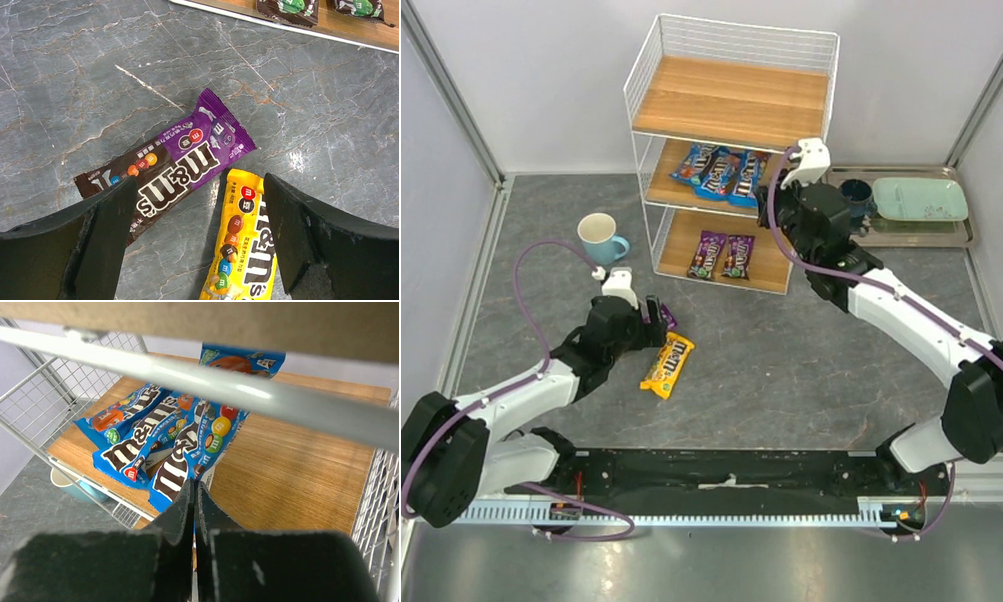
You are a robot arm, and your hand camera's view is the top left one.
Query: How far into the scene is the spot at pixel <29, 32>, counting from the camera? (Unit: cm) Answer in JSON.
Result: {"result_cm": 18.6}
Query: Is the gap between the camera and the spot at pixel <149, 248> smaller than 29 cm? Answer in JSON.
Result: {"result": true}
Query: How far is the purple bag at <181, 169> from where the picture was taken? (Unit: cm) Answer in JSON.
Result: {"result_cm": 18.7}
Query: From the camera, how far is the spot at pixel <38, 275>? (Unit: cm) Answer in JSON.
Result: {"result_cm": 6.2}
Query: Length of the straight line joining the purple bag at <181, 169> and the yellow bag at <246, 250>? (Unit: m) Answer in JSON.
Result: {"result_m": 0.080}
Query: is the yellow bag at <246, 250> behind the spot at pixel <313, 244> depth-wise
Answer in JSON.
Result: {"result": true}
